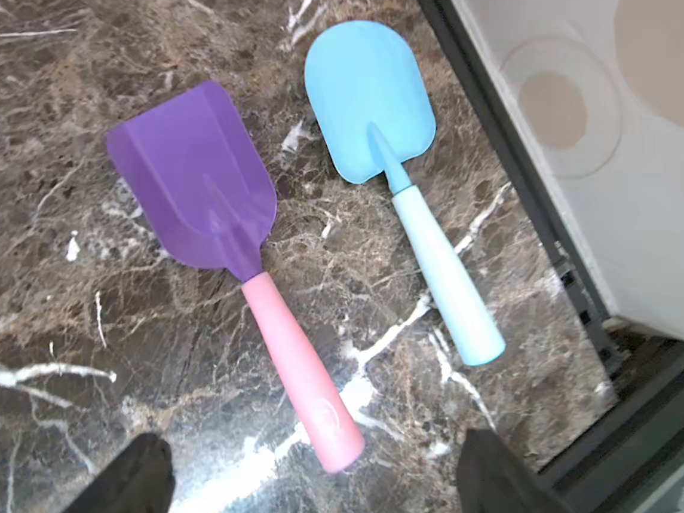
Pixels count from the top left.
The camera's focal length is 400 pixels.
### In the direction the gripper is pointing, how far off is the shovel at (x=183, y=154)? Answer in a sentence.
Only counting the approach direction, the shovel at (x=183, y=154) is forward of the fingertip plane by 14.1 cm.

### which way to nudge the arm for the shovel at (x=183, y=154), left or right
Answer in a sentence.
To reach the shovel at (x=183, y=154), the hand has to go left.

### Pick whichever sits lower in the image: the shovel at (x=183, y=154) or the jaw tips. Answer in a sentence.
In the image, the jaw tips appear lower than the shovel at (x=183, y=154).

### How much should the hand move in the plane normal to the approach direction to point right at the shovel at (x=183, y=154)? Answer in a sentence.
The in-plane displacement from the gripper axis to the shovel at (x=183, y=154) amounts to 7.1 cm to the left and 2.4 cm up.

